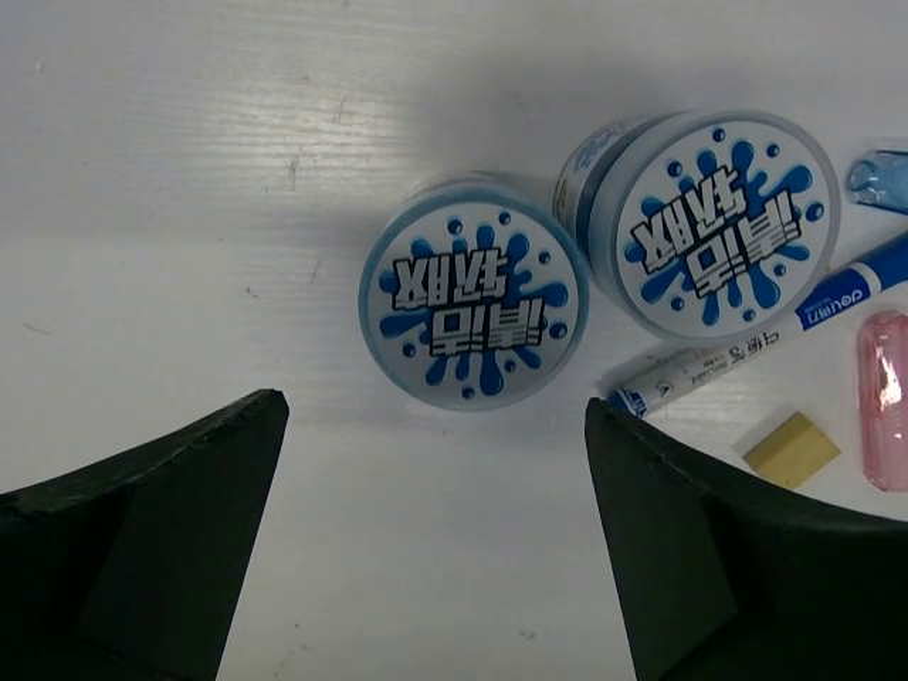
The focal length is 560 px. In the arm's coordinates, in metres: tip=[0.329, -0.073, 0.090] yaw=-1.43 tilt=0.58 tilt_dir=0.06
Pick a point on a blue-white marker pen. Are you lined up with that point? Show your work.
Blue-white marker pen: pixel (877, 270)
Where the gripper would land: (431, 391)
Gap right in the picture ~ 0.172 m
Gap up in the picture ~ 0.025 m
Picture right, in the arm's axes = (cos(yaw), sin(yaw)) = (cos(-1.43), sin(-1.43)) = (0.140, -0.990)
Picture up, in the arm's axes = (-sin(yaw), cos(yaw)) = (0.990, 0.140)
Move = gap right * picture right + gap up * picture up = 0.172 * (0.140, -0.990) + 0.025 * (0.990, 0.140) = (0.049, -0.167) m
New position = tip + move = (0.329, -0.073) + (0.049, -0.167) = (0.378, -0.240) m
Distance to move = sqrt(0.049**2 + (-0.167)**2) = 0.174 m
Lined up (within 0.02 m)? 0.174 >= 0.02, so no
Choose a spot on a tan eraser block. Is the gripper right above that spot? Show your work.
Tan eraser block: pixel (799, 447)
Where the gripper would land: (431, 391)
Gap right in the picture ~ 0.159 m
Gap up in the picture ~ -0.053 m
Picture right, in the arm's axes = (cos(yaw), sin(yaw)) = (cos(-1.43), sin(-1.43)) = (0.140, -0.990)
Picture up, in the arm's axes = (-sin(yaw), cos(yaw)) = (0.990, 0.140)
Move = gap right * picture right + gap up * picture up = 0.159 * (0.140, -0.990) + (-0.053) * (0.990, 0.140) = (-0.030, -0.165) m
New position = tip + move = (0.329, -0.073) + (-0.030, -0.165) = (0.299, -0.238) m
Distance to move = sqrt((-0.030)**2 + (-0.165)**2) = 0.168 m
Lined up (within 0.02 m)? 0.168 >= 0.02, so no
